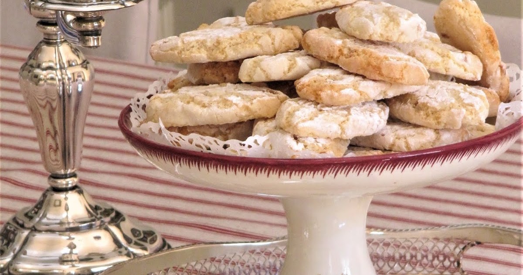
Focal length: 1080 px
<question>Estimate depth: the ricciarelli cookie near (x=226, y=42). Roughly is fine.</question>
<answer>54 centimeters</answer>
<question>How far away from the viewer does the spot at pixel (x=410, y=111) sit? Roughly is fine.</question>
<answer>52 centimeters</answer>
<question>From where this photo was taken, how far away is the spot at pixel (x=365, y=124)? Roughly is fine.</question>
<answer>50 centimeters</answer>
<question>What's the depth of the spot at pixel (x=381, y=179) in this frame? Roughly is fine.</question>
<answer>49 centimeters</answer>
<question>Find the depth of the spot at pixel (x=222, y=126). Roughly is fine.</question>
<answer>53 centimeters</answer>
